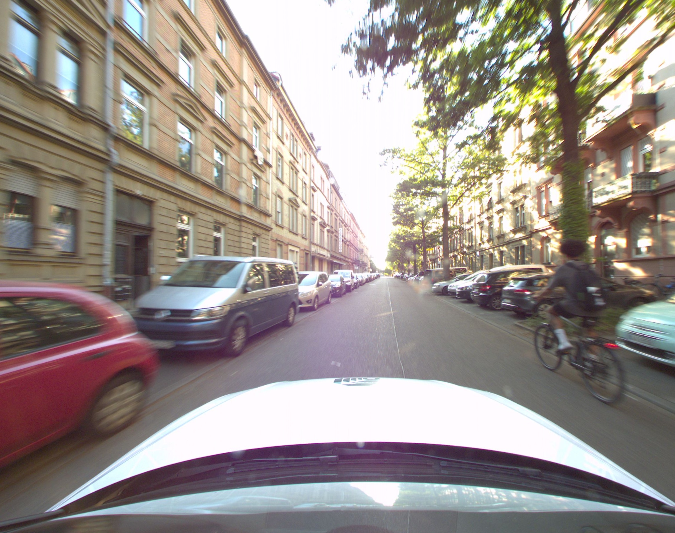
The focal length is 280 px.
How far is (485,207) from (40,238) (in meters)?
35.7

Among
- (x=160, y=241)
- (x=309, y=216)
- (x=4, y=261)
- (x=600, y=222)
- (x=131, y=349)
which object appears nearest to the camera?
(x=131, y=349)

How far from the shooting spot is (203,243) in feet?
43.3

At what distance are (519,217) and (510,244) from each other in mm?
2643

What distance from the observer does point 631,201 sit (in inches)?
459

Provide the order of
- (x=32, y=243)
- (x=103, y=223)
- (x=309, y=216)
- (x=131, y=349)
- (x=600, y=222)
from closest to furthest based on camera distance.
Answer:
(x=131, y=349) → (x=32, y=243) → (x=103, y=223) → (x=600, y=222) → (x=309, y=216)

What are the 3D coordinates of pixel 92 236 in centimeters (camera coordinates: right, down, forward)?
(-678, -83, 827)

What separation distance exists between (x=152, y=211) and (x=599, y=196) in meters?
20.0

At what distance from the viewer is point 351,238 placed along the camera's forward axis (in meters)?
68.7

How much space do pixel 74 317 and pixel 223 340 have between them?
7.90 feet

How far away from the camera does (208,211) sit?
1363 cm

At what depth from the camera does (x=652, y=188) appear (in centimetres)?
1148

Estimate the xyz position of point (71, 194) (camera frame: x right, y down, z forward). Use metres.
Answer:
(-7.09, -1.89, 7.99)

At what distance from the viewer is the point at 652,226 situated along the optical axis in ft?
38.1

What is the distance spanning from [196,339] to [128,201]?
8.98 meters

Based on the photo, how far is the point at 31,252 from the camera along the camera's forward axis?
7.15 metres

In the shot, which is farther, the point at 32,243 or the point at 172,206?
the point at 172,206

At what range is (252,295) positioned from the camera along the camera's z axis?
5.96 m

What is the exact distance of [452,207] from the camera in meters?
20.6

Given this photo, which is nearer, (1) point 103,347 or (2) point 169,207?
(1) point 103,347

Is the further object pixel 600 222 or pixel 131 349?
pixel 600 222

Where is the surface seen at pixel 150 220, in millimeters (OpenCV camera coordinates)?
(-6781, -1655, 10719)

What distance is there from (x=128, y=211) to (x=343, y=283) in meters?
11.9
